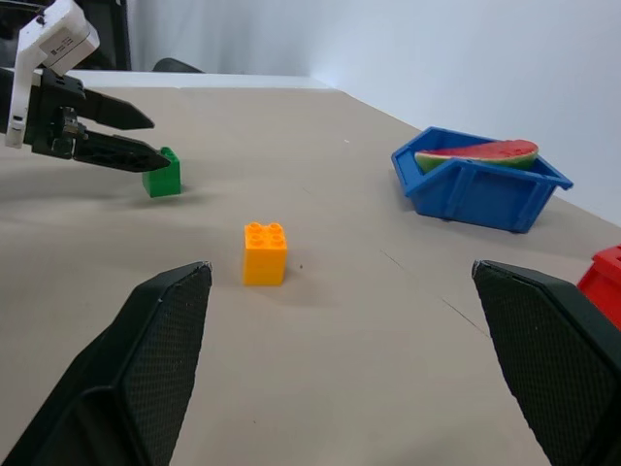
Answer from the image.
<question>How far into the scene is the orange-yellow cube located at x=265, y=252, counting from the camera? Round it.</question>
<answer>~0.28 metres.</answer>
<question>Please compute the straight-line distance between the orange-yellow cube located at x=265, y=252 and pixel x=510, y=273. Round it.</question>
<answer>~0.21 metres.</answer>
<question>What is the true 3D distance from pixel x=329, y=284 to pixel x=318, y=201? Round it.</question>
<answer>~0.14 metres.</answer>
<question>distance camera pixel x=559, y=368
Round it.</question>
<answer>~0.07 metres.</answer>
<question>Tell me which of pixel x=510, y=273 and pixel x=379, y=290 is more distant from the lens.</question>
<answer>Pixel x=379, y=290.</answer>
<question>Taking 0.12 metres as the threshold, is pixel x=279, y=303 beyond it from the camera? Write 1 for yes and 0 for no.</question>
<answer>1</answer>
